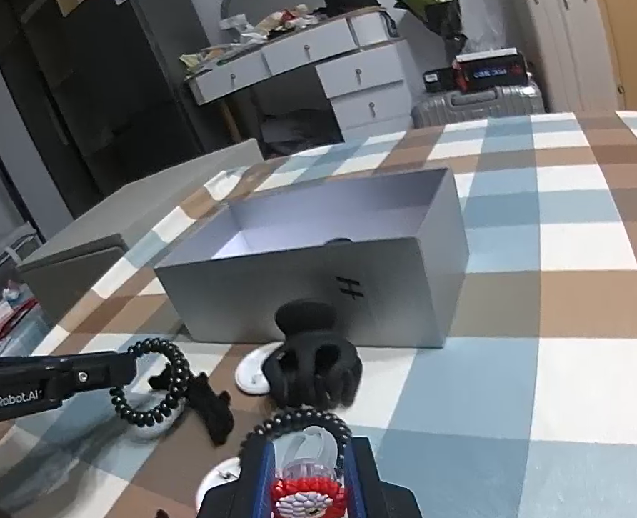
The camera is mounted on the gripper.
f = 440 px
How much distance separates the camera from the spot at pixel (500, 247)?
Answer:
The spot at pixel (500, 247) sits about 0.280 metres away.
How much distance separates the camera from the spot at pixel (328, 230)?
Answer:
The spot at pixel (328, 230) sits about 0.326 metres away.
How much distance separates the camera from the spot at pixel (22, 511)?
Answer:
The spot at pixel (22, 511) sits about 0.197 metres away.
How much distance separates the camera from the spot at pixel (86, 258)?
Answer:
The spot at pixel (86, 258) sits about 0.592 metres away.
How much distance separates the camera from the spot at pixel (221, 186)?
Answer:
The spot at pixel (221, 186) sits about 0.680 metres away.
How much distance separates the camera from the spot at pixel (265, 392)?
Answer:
The spot at pixel (265, 392) sits about 0.230 metres away.
